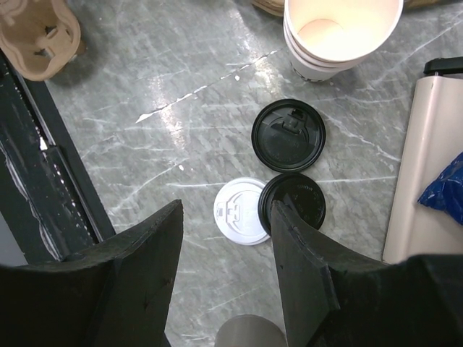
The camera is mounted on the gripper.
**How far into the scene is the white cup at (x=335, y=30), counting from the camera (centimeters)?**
The camera is 31.2 centimeters from the white cup at (x=335, y=30).

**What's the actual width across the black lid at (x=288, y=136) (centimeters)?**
I'd estimate 9.0 centimeters.

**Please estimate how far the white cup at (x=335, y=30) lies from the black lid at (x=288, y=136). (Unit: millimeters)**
Around 131 millimeters.

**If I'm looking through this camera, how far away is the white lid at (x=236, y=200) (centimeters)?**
36.8 centimeters, roughly.

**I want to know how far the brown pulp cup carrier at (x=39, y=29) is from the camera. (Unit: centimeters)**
39.1 centimeters, roughly.

